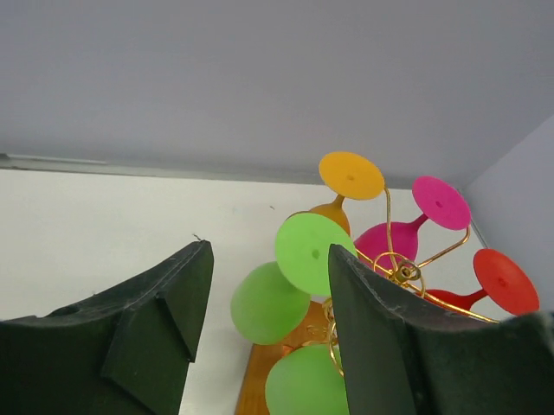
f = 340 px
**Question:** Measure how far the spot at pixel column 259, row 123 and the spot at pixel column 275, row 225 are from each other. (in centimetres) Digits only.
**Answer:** 21.3

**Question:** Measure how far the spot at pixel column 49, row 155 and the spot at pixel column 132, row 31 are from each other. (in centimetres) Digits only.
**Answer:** 32.6

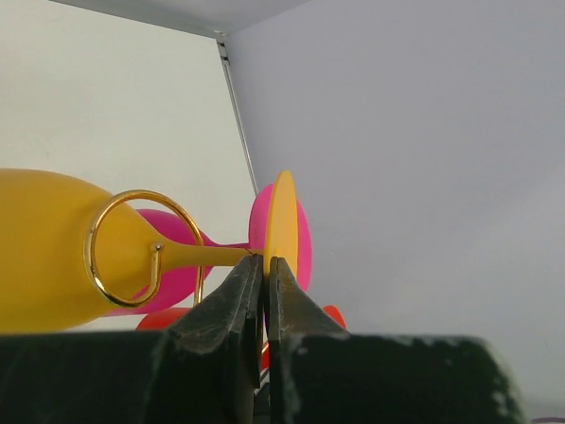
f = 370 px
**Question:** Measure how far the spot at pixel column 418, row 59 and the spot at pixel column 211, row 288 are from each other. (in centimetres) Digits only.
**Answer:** 58.3

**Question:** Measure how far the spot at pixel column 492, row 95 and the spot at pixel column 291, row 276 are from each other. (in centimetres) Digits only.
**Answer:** 71.9

